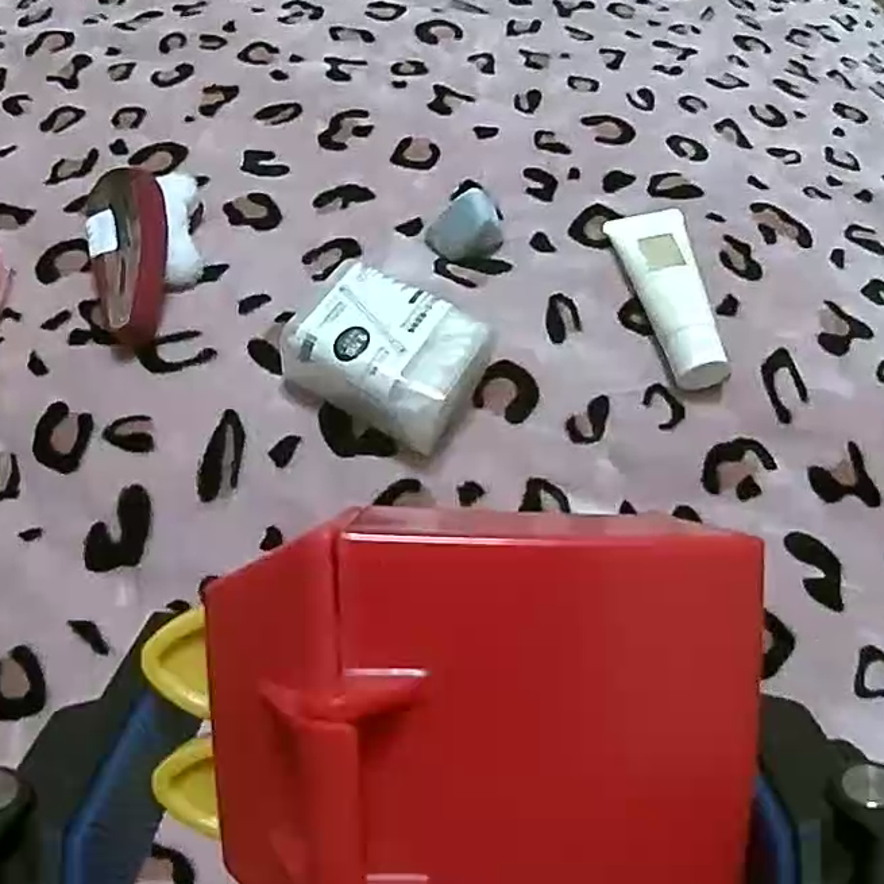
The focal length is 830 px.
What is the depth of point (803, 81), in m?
0.611
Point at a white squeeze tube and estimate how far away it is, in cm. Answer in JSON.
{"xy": [668, 296], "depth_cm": 40.6}
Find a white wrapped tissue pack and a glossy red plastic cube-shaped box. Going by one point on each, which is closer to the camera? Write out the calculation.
White wrapped tissue pack: pixel (386, 354), depth ≈ 35.2 cm
Glossy red plastic cube-shaped box: pixel (493, 738), depth ≈ 7.4 cm
Compare the depths: 7.4 < 35.2
Closer to the camera: glossy red plastic cube-shaped box
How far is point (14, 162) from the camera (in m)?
0.473
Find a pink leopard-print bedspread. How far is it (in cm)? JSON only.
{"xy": [319, 3], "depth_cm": 61.6}
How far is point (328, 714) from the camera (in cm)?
6.9
